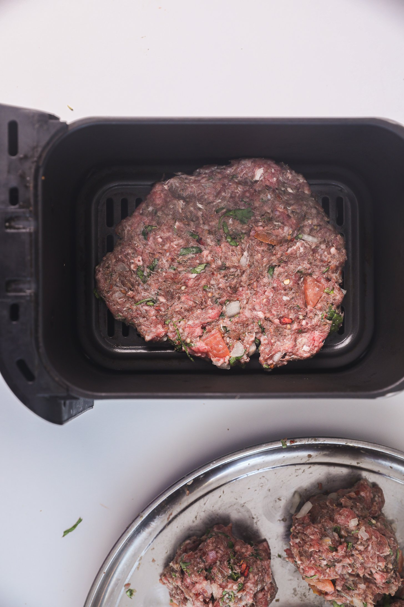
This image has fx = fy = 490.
(1) Say the depth of the perforated basket base at (162,355). Reply in plain English.
Solution: Close to 32.3 centimetres.
(2) how far apart the perforated basket base at (162,355) and the raw meat patty at (228,266)
Reply in plain English.
Solution: My estimate is 7.4 centimetres.
(3) Determine the distance from point (335,20) to point (257,221). Reply in plain English.
Solution: Around 15.6 centimetres.
(4) How far does the raw meat patty at (228,266) lie from the point of view of this shot? Reply in plain English.
Solution: Depth: 30.1 centimetres.
(5) If you stretched a string from point (106,59) straight to point (27,288), how long would it be? Reply in plain English.
Solution: Looks like 17.6 centimetres.
(6) Could you check if point (27,288) is closer to the camera than 16 centimetres?
Solution: Nope
